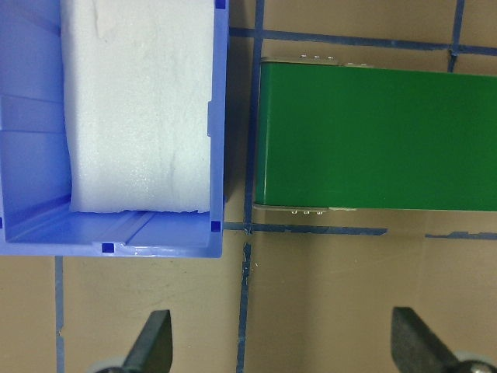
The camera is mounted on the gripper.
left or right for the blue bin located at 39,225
Left.
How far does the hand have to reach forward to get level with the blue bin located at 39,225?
7.9 in.
